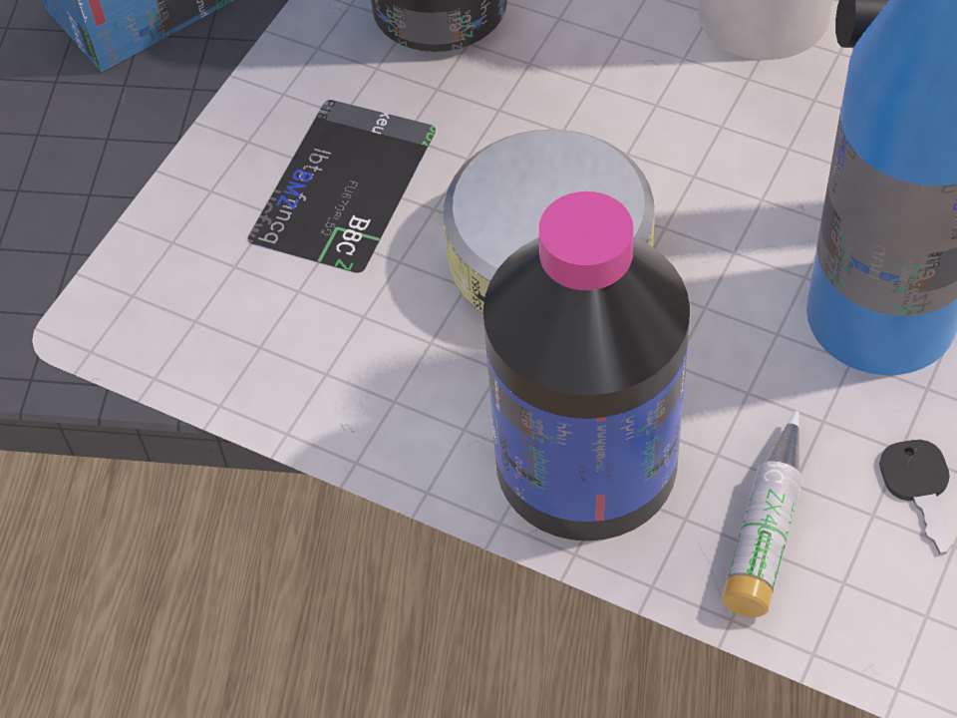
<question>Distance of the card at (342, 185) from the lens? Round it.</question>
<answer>0.75 metres</answer>
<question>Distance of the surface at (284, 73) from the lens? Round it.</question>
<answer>0.79 metres</answer>
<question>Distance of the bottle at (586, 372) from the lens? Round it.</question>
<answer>0.56 metres</answer>
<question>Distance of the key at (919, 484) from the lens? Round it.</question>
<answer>0.65 metres</answer>
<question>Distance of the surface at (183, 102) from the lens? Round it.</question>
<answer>0.78 metres</answer>
